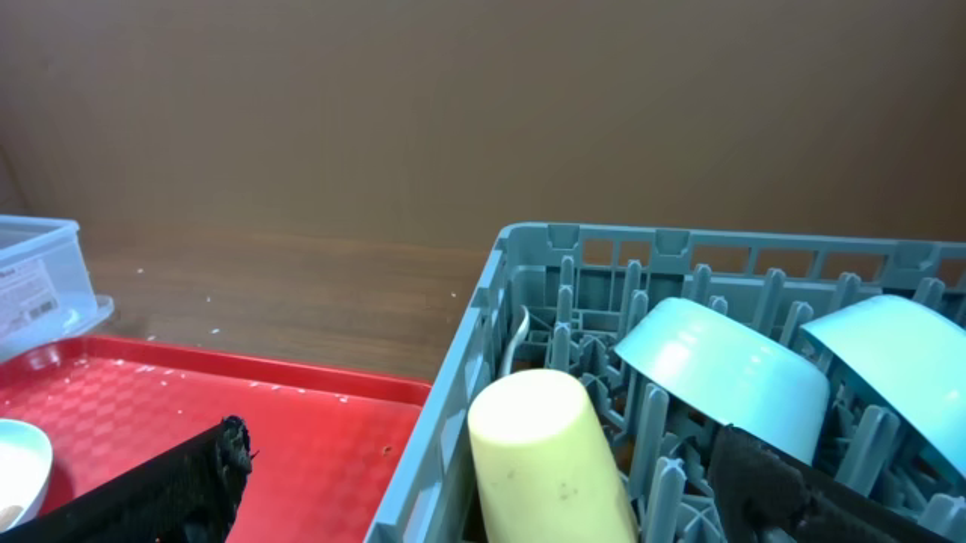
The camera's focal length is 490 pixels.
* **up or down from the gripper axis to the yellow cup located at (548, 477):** Down.
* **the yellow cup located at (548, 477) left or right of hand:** Right.
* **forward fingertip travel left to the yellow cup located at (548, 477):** 7.9 cm.
